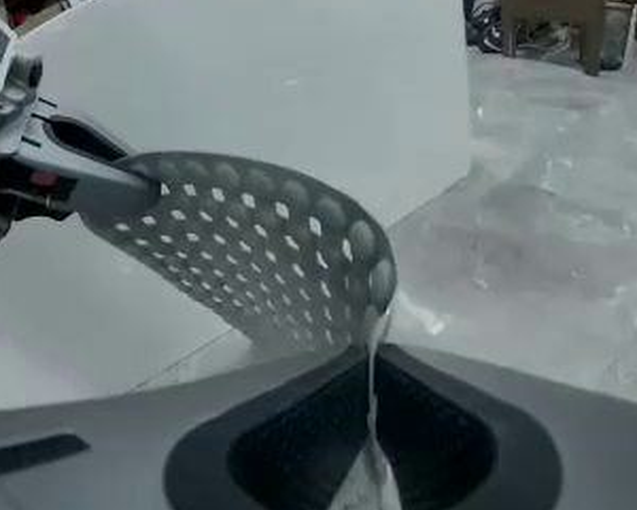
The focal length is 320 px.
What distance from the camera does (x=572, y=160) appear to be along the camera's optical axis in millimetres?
620

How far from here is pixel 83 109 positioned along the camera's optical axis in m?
0.324

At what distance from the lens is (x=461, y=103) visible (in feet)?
1.899

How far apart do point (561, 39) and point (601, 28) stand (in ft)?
1.959

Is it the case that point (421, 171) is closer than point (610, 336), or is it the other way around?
point (610, 336)

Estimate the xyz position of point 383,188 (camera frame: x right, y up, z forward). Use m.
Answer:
(0.128, 0.131, 0.616)

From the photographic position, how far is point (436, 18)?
1.433 feet

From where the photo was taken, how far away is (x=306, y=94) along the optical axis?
0.435 meters

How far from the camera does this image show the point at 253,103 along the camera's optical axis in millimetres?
410

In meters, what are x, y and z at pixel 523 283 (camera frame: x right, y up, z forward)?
(0.349, -0.062, 0.492)

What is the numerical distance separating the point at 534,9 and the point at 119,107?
4.693 ft

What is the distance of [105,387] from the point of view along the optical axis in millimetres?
578

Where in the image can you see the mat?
(257, 239)

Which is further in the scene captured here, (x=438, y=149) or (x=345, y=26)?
(x=438, y=149)

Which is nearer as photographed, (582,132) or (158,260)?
(158,260)

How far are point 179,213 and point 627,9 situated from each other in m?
1.570

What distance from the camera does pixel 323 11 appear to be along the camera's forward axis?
1.199 ft

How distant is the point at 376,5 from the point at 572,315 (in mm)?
584
